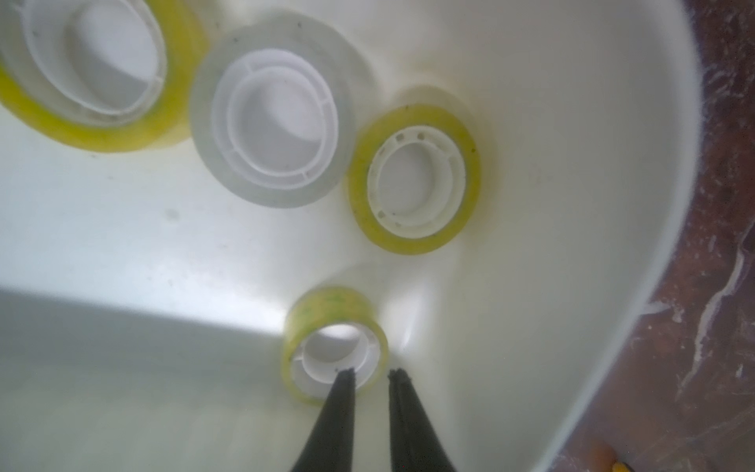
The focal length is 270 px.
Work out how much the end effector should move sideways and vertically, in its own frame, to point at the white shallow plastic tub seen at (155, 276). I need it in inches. Shift 3.2 in left and 1.2 in up.
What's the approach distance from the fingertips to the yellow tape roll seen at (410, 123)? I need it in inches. 1.1 in.
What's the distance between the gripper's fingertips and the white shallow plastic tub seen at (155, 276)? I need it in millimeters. Estimated at 89 mm.
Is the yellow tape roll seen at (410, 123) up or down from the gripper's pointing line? Go up.
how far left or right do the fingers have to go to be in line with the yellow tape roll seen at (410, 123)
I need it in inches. Estimate: 0.5 in right.
